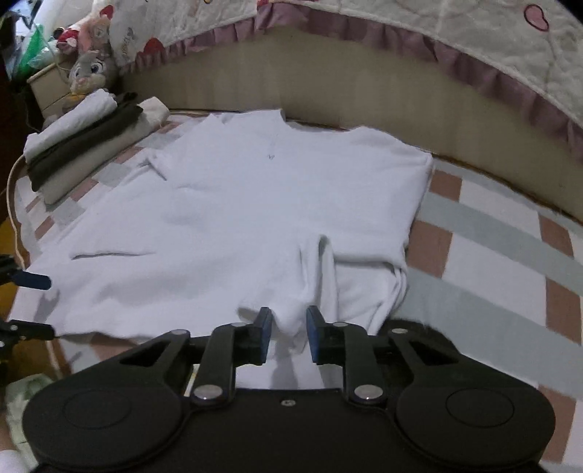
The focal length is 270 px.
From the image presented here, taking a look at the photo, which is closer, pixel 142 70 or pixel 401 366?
pixel 401 366

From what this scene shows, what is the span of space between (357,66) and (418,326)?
37.8 centimetres

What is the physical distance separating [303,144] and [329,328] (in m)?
0.354

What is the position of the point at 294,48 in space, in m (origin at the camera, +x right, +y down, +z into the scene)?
(0.014, -0.352, 0.376)

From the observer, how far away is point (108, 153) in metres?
0.505

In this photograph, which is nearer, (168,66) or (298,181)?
(298,181)

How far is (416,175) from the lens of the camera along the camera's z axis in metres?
0.303

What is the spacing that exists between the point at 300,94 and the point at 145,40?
53.4 centimetres

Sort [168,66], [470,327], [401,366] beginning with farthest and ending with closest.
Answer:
[168,66]
[470,327]
[401,366]

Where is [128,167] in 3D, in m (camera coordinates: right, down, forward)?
(-0.323, -0.171, 0.471)

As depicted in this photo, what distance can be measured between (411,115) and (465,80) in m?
0.112

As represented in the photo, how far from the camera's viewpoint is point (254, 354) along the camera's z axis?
9.2cm

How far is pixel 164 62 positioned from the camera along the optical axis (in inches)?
22.00

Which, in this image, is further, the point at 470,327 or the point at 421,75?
the point at 421,75

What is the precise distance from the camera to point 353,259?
0.238 m

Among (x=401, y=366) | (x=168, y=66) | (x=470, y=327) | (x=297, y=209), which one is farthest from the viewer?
(x=168, y=66)

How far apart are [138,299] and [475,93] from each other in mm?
468

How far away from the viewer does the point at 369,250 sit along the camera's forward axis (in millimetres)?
235

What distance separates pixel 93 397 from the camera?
45 mm

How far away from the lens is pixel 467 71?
23.6 centimetres

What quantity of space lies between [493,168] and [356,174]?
0.226 metres

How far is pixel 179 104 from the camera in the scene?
0.665m

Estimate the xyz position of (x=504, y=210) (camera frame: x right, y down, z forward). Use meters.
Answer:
(0.283, -0.053, 0.268)
